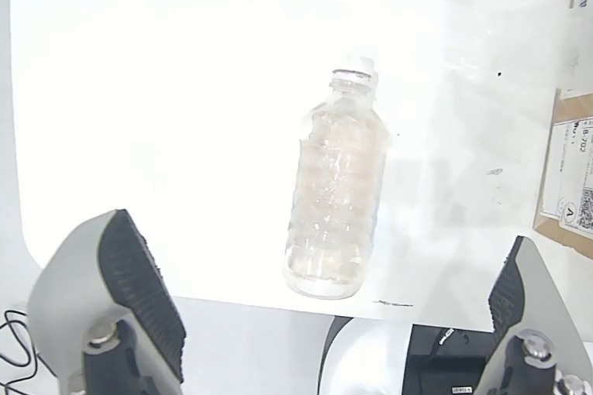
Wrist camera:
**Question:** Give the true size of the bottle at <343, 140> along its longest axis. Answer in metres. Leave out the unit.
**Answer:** 0.200

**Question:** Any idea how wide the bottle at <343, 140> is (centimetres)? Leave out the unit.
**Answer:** 6.4

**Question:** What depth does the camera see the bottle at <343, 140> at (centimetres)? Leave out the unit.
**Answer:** 26.5

